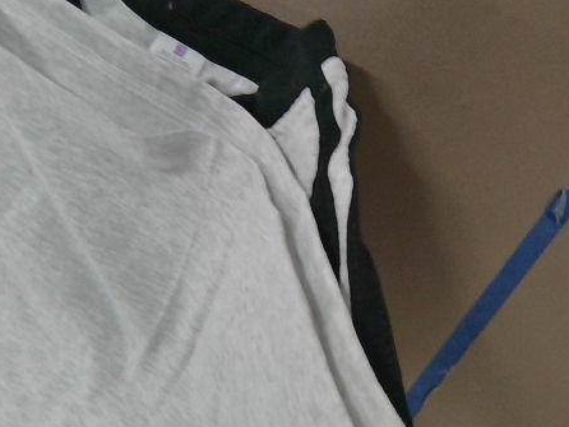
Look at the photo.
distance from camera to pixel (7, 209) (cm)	31.3
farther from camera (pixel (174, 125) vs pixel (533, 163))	pixel (174, 125)
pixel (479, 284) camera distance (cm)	25.7
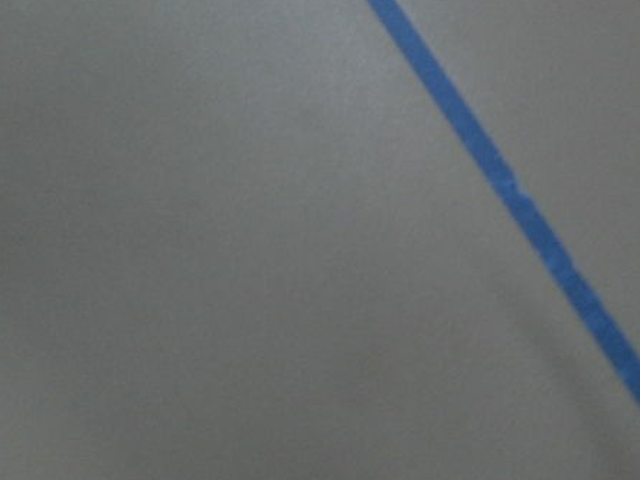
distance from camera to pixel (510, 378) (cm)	25.2
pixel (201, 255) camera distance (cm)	28.0
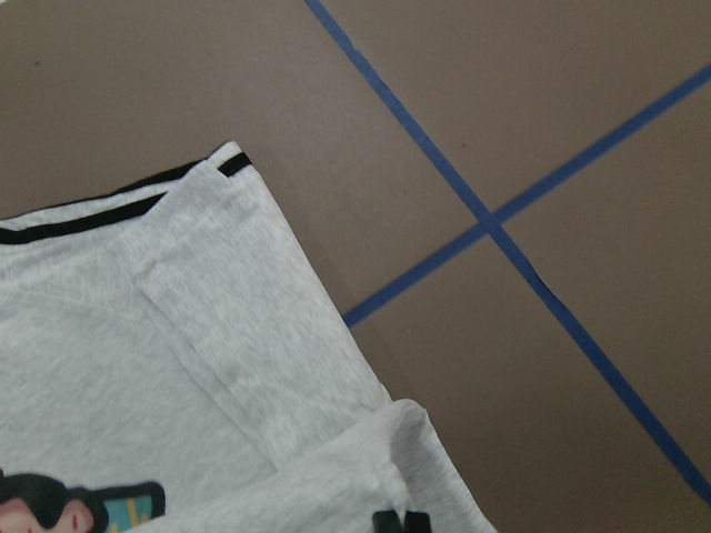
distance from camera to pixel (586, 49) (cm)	38.2
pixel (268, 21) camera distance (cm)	41.4
